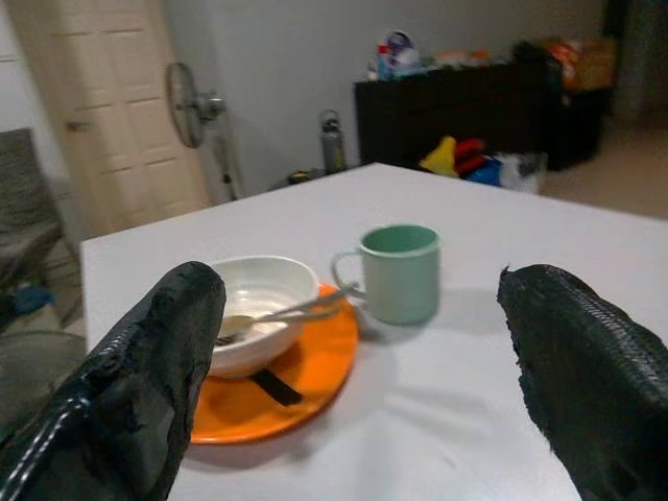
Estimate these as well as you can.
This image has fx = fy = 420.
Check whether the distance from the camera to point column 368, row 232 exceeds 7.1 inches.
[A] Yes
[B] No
A
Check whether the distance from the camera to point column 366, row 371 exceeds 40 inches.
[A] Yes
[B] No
B
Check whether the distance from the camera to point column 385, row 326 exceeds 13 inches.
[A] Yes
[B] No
A
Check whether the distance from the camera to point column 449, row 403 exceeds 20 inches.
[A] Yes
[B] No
B
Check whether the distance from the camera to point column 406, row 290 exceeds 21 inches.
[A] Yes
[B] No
B
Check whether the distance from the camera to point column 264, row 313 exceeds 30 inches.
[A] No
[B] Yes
A
